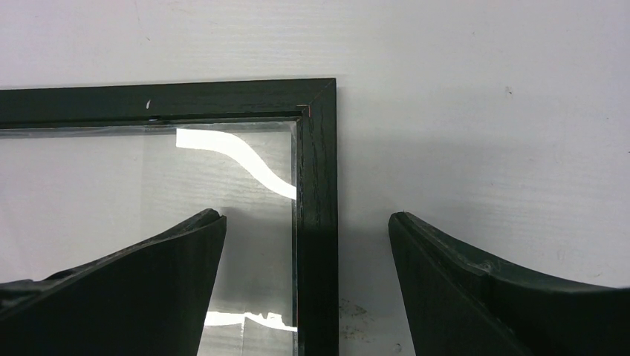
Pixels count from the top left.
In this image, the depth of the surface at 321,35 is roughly 6 inches.
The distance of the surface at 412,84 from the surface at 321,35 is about 2 inches.
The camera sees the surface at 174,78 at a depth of 6 inches.
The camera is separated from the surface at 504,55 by 6 inches.
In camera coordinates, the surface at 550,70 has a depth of 6 inches.
